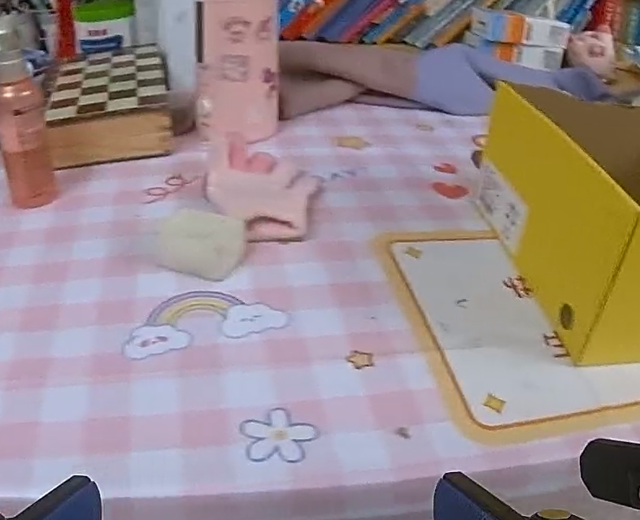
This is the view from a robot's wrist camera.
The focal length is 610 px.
Find the distance between the spot at pixel x=540, y=92 and the camera. 48.9 centimetres
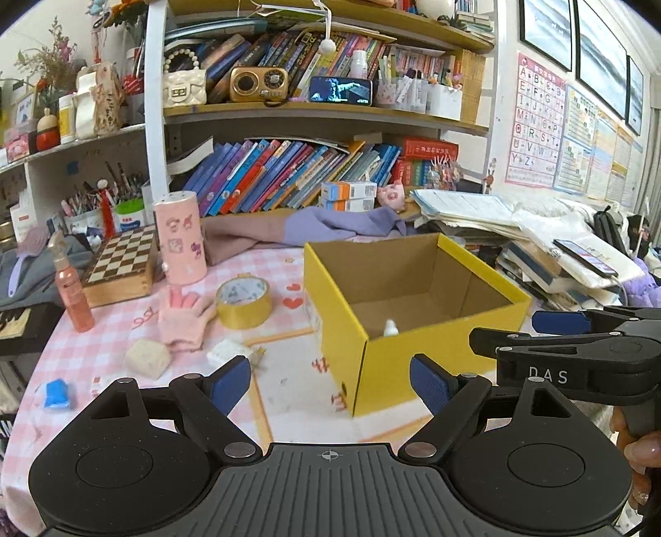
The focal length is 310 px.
Find the distance between the spot at pixel x=549, y=394 and the camera. 7.3 centimetres
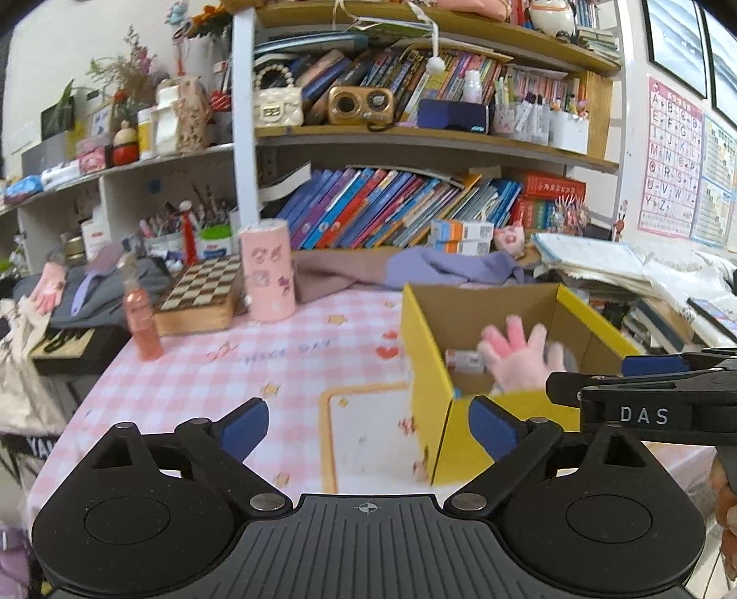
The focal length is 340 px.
Find the distance between the spot at pixel x=203, y=139 and the camera. 63.2 centimetres
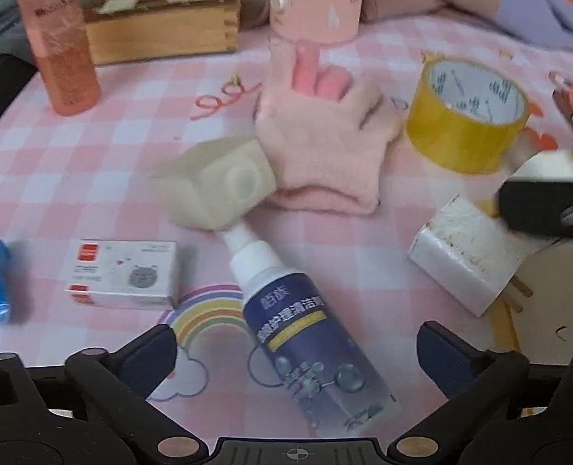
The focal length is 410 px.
Find the distance between the spot at pixel x=312, y=454 and the camera. 5.9 centimetres
